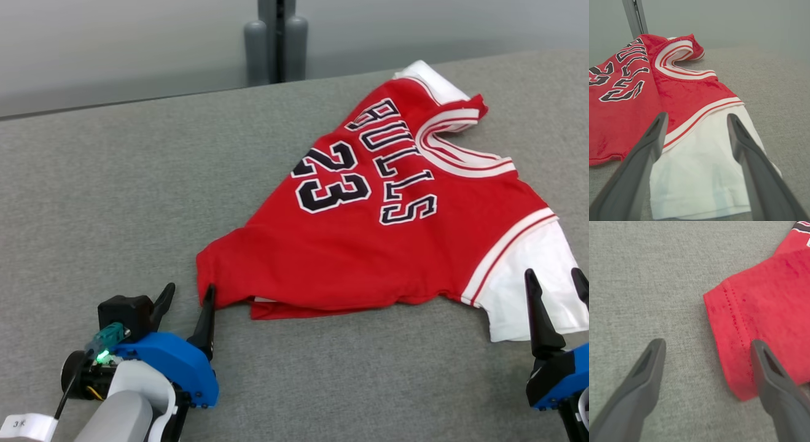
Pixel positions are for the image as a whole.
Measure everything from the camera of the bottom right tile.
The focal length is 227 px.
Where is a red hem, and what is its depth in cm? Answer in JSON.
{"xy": [735, 356], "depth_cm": 11.4}
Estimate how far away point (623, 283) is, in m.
0.138
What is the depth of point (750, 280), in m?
0.133
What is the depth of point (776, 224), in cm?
24.2
